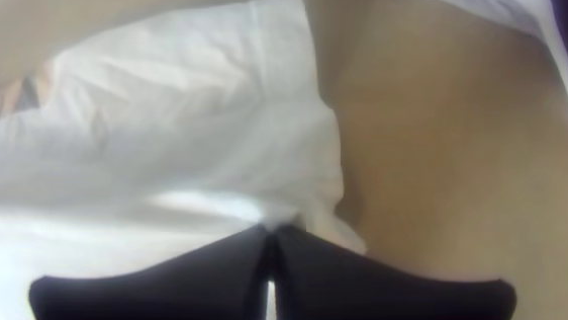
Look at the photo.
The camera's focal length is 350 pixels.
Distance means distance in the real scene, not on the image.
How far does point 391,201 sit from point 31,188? 0.208 metres.
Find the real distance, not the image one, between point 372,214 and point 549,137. 0.122 metres.
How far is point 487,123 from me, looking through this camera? 0.172 metres.
